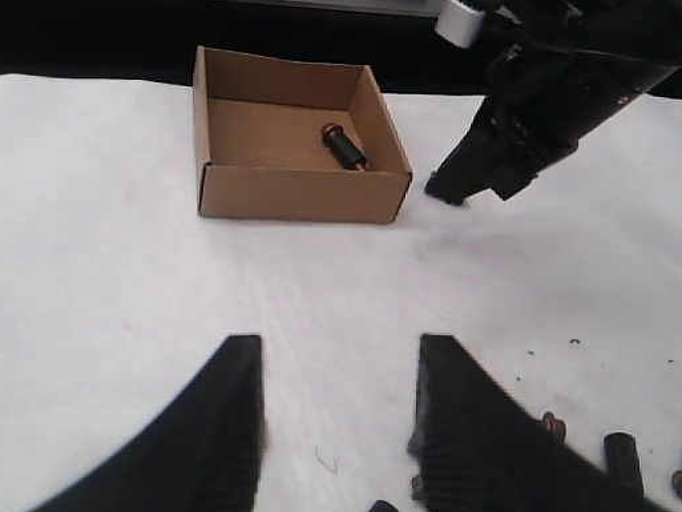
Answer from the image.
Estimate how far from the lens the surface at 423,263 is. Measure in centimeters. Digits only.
48.5
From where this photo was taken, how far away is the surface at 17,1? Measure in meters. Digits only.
0.537
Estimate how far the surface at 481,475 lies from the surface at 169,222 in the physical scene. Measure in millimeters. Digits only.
400
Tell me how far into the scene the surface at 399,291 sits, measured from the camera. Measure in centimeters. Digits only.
45.9
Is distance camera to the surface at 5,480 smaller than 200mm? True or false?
False
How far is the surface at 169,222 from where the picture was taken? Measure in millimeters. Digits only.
453
